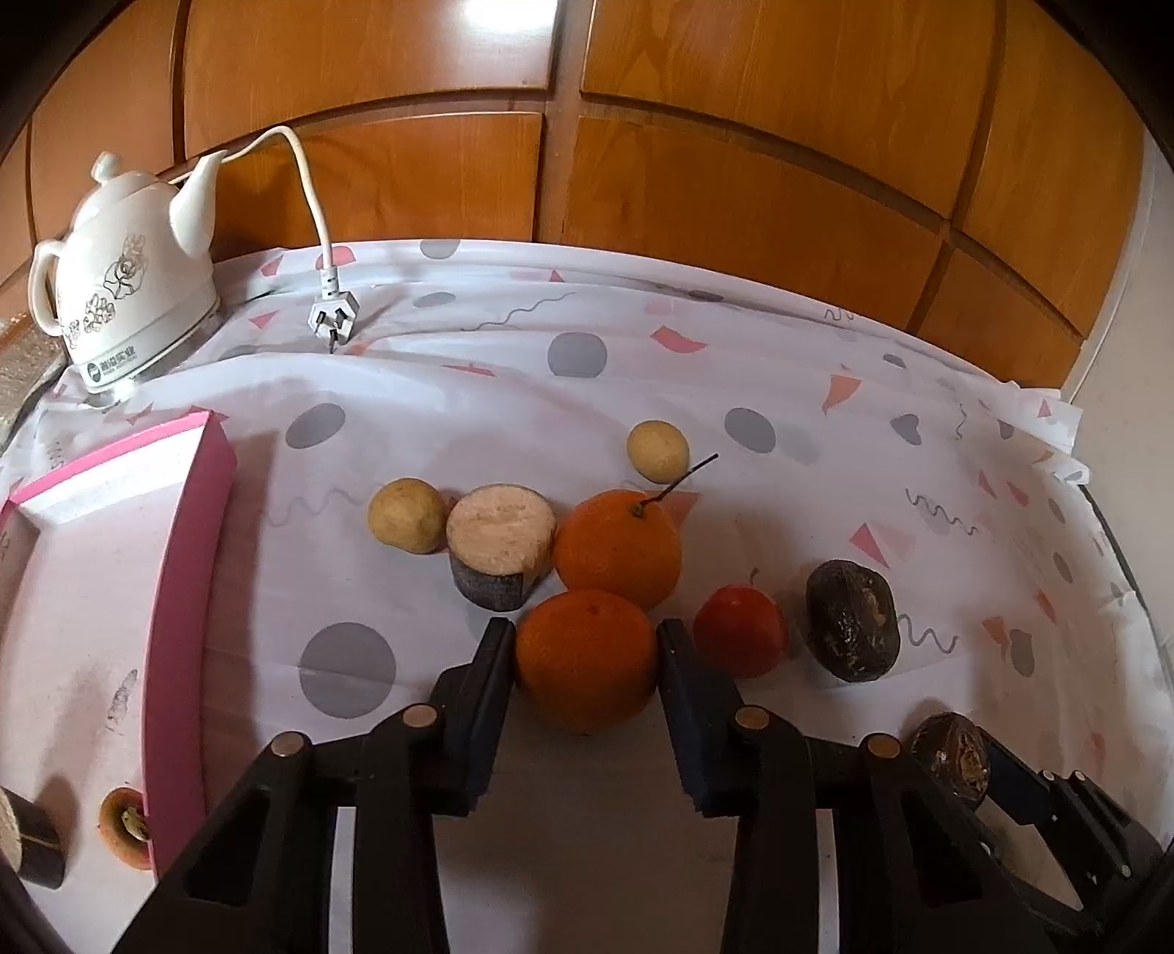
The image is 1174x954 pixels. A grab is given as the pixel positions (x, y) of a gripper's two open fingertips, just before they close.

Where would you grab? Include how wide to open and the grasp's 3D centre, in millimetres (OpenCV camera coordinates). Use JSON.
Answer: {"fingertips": [[779, 556], [899, 705]], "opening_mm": 76, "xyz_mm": [94, 44, 141]}

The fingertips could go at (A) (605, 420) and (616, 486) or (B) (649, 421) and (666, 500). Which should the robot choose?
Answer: B

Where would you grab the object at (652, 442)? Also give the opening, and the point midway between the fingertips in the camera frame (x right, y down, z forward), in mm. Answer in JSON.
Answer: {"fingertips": [[594, 447], [715, 464]], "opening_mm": 55, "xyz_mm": [32, -24, 190]}

